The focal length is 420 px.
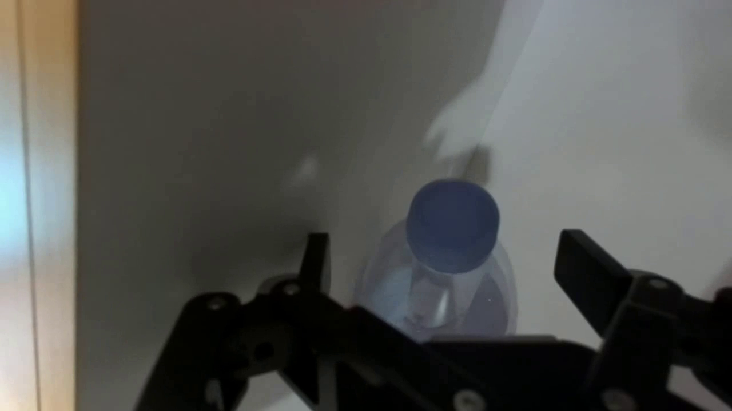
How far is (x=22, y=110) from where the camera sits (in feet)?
0.249

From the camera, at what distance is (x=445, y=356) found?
89 mm

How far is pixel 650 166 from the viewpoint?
261mm

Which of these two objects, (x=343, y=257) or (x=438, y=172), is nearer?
(x=343, y=257)

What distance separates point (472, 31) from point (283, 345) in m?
0.160

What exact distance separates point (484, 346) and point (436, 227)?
66 mm

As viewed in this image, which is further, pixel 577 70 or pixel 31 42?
pixel 577 70

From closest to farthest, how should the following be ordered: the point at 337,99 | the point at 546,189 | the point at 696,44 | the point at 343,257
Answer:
1. the point at 337,99
2. the point at 343,257
3. the point at 696,44
4. the point at 546,189

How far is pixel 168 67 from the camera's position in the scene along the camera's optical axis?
3.00 inches

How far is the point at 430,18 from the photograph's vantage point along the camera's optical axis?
15.2 centimetres

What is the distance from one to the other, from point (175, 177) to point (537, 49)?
262mm

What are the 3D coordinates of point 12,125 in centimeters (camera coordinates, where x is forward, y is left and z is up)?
(7.9, 6.7, 1.5)

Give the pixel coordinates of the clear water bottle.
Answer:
(437,297)

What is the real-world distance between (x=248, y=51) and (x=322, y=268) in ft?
0.218

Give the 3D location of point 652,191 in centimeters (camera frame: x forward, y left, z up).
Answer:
(26.3, -17.8, 0.9)

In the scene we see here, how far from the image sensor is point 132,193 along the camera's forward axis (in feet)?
0.272

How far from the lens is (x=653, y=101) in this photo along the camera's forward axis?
9.92 inches

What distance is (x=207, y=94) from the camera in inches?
3.38
